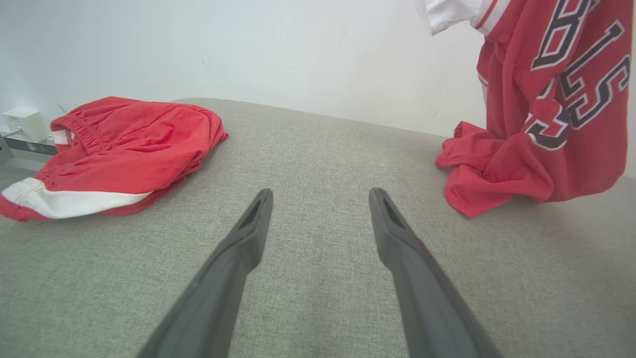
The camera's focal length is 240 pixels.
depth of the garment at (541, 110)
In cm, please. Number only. 21.2
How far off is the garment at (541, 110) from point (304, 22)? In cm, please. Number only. 47.7
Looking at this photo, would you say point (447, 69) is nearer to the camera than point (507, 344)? no
